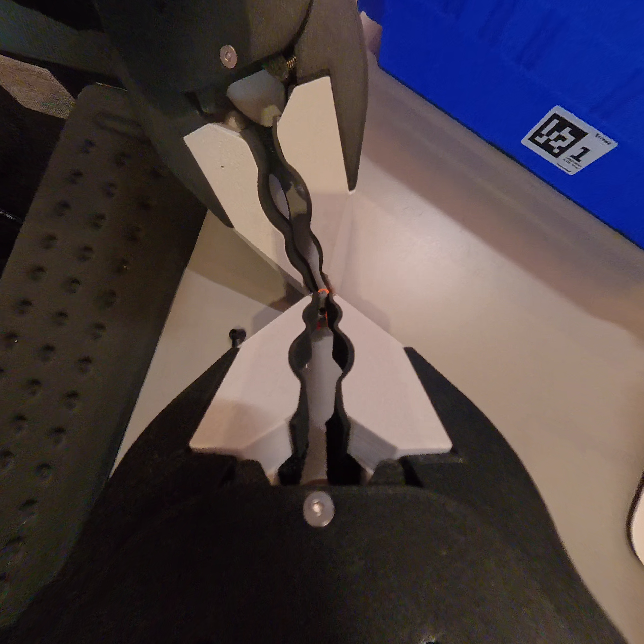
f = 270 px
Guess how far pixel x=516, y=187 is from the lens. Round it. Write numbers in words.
Eight inches
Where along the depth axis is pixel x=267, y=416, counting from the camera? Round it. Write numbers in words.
Three inches
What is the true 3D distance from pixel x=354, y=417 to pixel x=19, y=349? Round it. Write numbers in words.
Eight inches
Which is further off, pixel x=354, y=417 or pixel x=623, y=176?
Pixel x=623, y=176
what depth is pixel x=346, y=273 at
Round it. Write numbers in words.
Seven inches
